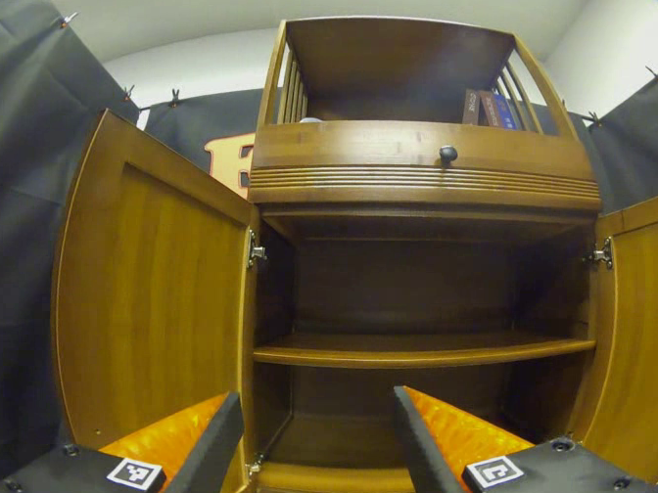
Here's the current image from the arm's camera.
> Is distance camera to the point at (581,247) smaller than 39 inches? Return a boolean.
true
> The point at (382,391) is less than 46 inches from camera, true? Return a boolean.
true
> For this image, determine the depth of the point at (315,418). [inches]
26.7
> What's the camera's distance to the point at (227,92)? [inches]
43.8
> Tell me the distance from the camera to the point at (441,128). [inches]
17.2
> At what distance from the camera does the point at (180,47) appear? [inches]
71.6
